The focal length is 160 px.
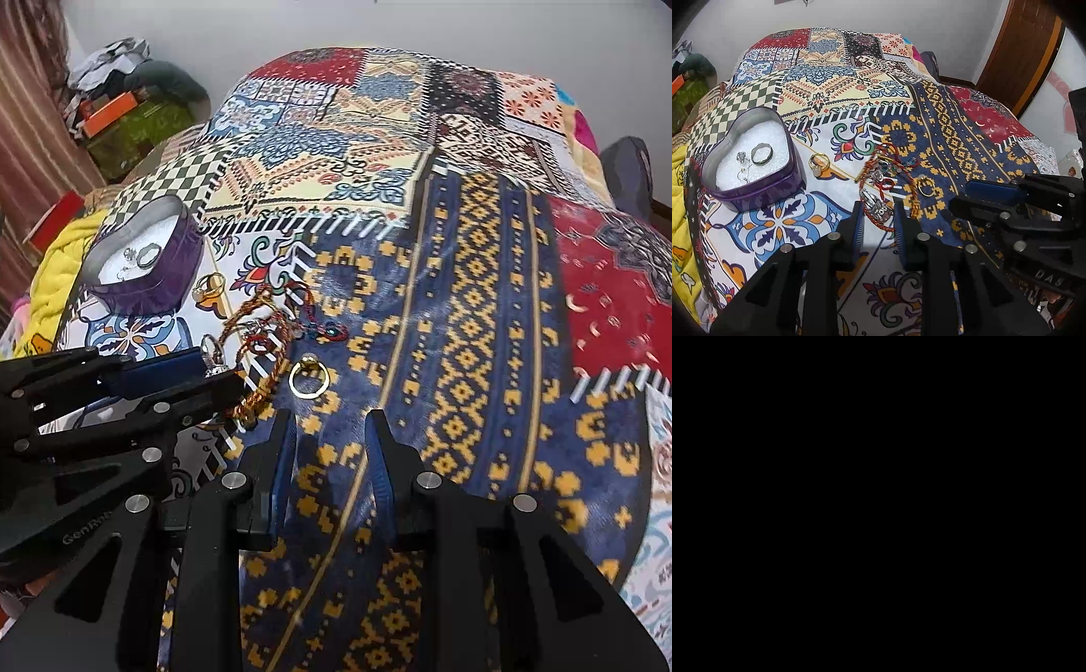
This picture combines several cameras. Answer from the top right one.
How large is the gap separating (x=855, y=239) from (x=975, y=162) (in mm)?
165

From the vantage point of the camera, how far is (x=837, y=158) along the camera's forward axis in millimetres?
147

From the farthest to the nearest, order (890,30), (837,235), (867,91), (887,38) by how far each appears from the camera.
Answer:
(890,30) > (887,38) > (867,91) > (837,235)

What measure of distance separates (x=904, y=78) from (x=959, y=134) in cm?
33.7

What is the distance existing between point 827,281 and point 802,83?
0.21m

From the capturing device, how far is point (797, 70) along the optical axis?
0.19 m

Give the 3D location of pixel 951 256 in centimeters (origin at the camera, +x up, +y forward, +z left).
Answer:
(-4.5, 6.4, -3.6)

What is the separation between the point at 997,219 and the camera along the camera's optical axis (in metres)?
0.08

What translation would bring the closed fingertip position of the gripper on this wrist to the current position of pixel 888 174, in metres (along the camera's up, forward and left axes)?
(0.027, 0.016, -0.009)

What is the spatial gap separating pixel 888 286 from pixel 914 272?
22mm

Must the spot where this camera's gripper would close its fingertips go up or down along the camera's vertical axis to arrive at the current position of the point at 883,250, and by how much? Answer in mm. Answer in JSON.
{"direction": "down", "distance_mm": 27}

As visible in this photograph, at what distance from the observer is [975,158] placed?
0.17 m

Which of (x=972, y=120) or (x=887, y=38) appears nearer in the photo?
(x=972, y=120)

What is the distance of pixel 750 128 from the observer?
0.405 ft

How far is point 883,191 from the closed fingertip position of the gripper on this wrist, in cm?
1.5

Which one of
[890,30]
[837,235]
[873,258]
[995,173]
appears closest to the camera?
[837,235]

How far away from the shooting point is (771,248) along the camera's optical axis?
0.08 meters

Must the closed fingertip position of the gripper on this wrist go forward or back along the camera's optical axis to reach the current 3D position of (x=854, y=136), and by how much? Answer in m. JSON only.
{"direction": "forward", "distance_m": 0.030}

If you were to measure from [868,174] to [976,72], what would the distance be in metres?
2.32

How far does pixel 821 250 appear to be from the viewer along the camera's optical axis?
0.07m

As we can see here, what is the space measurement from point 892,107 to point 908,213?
11.8cm

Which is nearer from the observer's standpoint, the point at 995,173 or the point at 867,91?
the point at 995,173

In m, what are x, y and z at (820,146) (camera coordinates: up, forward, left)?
(0.021, 0.152, 0.059)

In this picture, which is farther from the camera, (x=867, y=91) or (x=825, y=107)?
(x=867, y=91)

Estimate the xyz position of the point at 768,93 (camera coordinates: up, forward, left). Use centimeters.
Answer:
(9.8, 15.7, 14.9)

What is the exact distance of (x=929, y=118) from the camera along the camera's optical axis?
7.39 inches

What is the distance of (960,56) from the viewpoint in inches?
53.03
